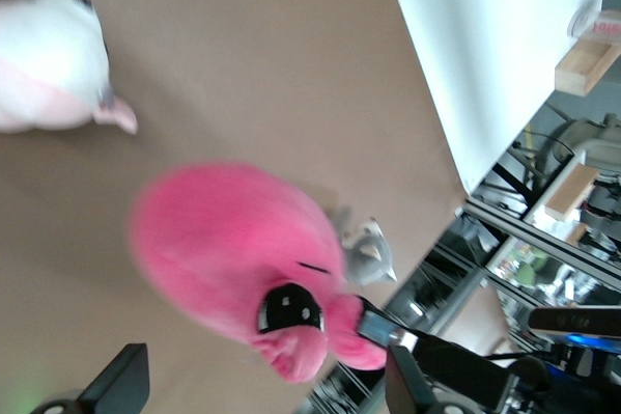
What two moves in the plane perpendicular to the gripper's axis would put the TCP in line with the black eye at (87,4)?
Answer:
15.6 centimetres to the left / 21.9 centimetres up
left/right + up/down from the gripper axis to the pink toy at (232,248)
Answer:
3.9 centimetres to the left / 2.1 centimetres up
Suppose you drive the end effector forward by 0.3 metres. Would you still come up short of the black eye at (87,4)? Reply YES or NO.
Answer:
NO
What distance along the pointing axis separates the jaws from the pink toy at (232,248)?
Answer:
16.7 centimetres
